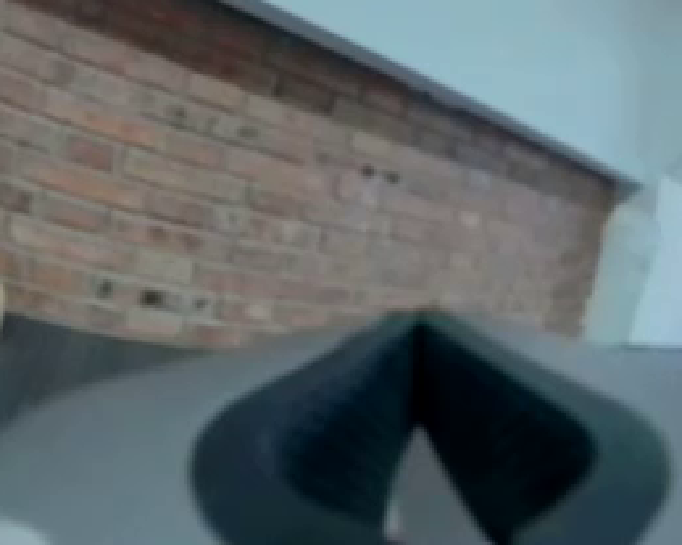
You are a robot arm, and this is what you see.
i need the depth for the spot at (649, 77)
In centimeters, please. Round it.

Depth: 107 centimeters.

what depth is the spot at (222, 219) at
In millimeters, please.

Maybe 752 millimeters.

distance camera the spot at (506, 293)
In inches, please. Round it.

About 45 inches from the camera.

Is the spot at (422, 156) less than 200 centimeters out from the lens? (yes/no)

Yes.

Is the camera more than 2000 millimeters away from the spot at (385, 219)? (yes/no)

No.

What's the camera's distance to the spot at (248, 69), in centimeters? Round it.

About 67 centimeters from the camera.

